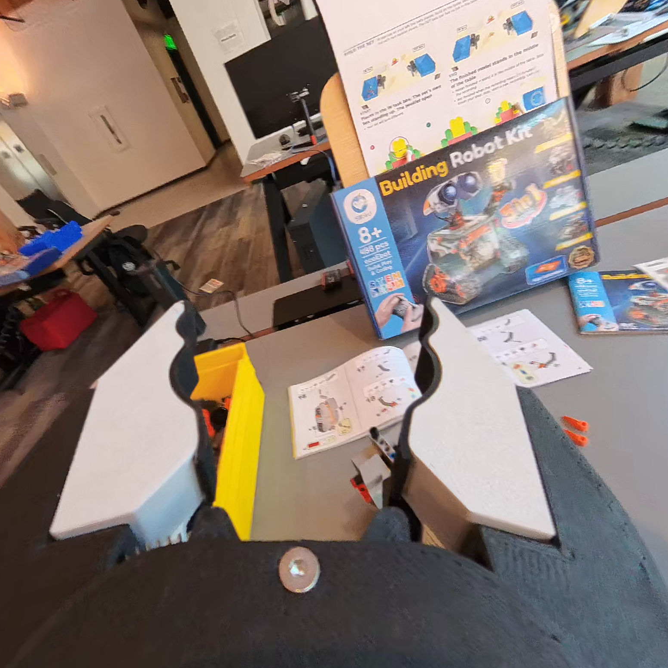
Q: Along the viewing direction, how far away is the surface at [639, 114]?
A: About 94 inches
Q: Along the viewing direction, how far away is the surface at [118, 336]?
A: About 96 inches
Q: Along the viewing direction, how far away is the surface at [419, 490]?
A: About 3 inches
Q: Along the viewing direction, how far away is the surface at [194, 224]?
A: About 162 inches
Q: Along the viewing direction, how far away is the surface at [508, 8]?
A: About 19 inches
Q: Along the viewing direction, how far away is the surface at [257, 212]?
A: About 141 inches
